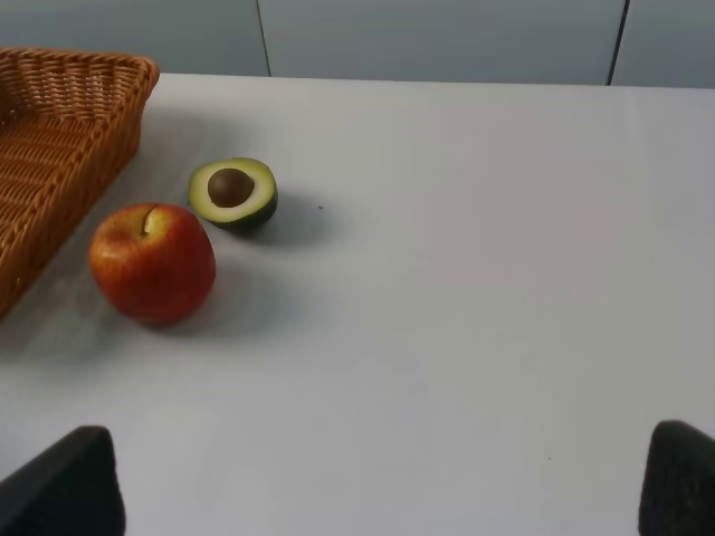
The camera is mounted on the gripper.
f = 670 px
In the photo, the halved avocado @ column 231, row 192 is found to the left of the gripper.
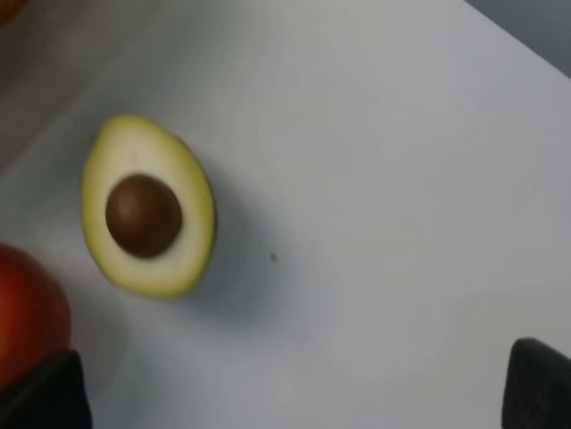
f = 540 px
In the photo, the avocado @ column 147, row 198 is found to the left of the gripper.
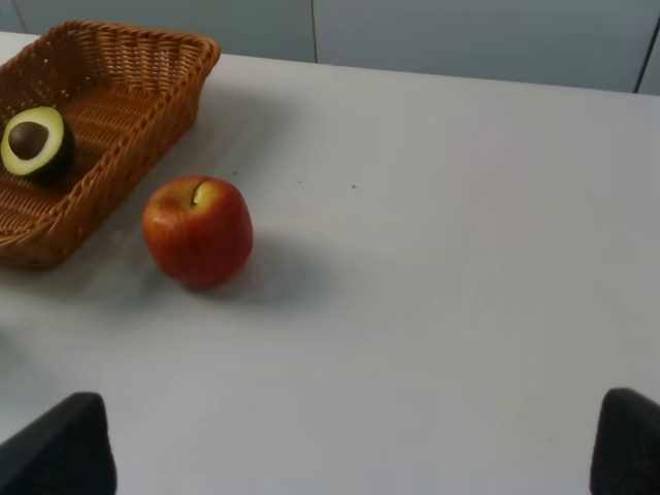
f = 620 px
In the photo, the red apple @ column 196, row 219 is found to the left of the gripper.
